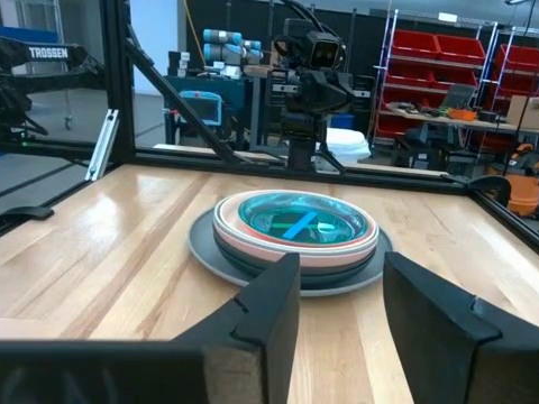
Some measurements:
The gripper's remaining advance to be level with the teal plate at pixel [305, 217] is 33.6 centimetres.
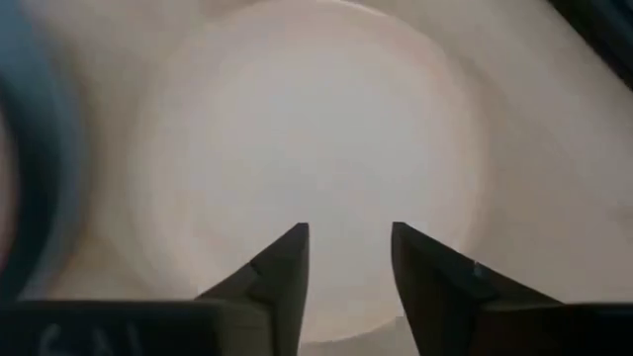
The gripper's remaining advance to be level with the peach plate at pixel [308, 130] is 9.6 centimetres.
